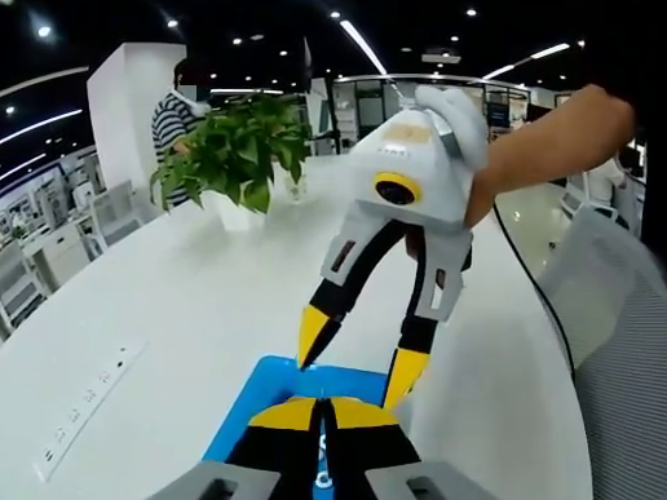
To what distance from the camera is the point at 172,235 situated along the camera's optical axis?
731mm

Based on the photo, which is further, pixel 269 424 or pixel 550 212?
pixel 550 212

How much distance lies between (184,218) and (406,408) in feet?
3.008

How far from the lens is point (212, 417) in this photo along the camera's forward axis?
222 millimetres

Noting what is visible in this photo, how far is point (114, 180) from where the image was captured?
2.413m

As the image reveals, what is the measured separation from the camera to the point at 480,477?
0.143 m

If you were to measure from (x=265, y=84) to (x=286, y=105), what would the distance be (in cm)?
530.1

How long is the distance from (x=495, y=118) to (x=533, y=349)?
6.337 metres

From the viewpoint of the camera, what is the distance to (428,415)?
0.212 m

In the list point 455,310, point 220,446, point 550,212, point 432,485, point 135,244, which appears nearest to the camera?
point 432,485

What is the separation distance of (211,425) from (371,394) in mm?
165

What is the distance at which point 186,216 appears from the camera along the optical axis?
895 mm

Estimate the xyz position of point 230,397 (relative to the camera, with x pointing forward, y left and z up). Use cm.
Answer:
(24.8, 11.0, -15.7)

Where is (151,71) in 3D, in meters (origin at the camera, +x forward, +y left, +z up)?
(2.112, 2.018, 2.127)

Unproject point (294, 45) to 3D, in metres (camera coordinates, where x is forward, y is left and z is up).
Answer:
(3.677, 0.612, 3.514)

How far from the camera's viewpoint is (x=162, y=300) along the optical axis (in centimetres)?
42.4

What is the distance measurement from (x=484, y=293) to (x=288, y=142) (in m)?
0.475

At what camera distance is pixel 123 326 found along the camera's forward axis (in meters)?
0.359

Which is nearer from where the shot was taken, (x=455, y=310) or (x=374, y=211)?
(x=374, y=211)

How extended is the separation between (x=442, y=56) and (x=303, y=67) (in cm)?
440.5

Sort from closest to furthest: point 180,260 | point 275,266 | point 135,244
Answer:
point 275,266
point 180,260
point 135,244

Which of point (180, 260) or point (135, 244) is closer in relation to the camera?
point (180, 260)

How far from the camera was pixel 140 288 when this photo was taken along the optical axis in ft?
1.542
